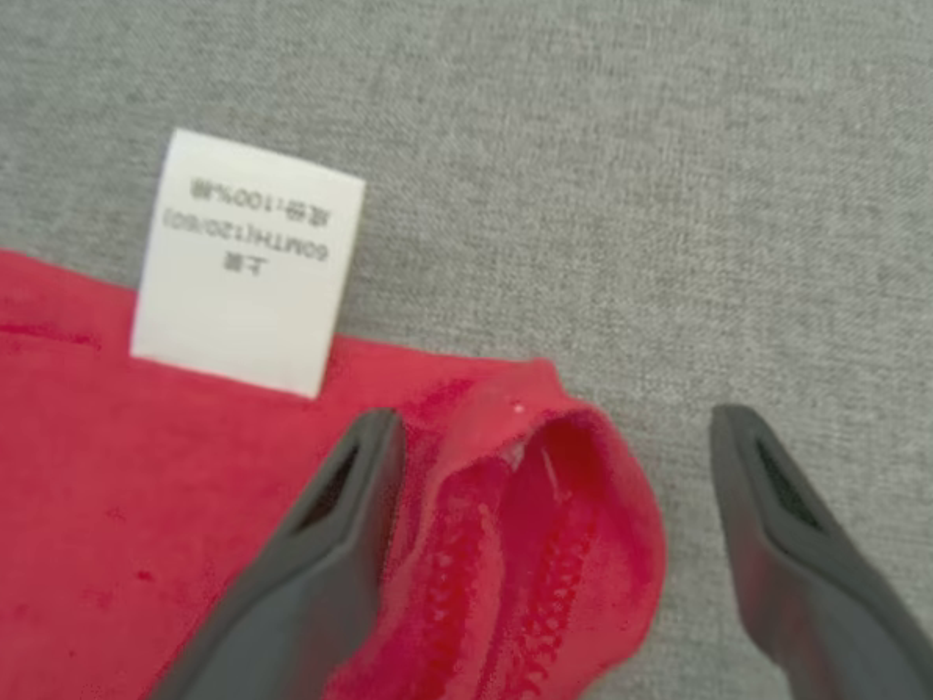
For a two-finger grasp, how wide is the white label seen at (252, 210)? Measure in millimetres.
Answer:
26 mm.
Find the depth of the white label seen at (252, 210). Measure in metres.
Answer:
0.103 m.
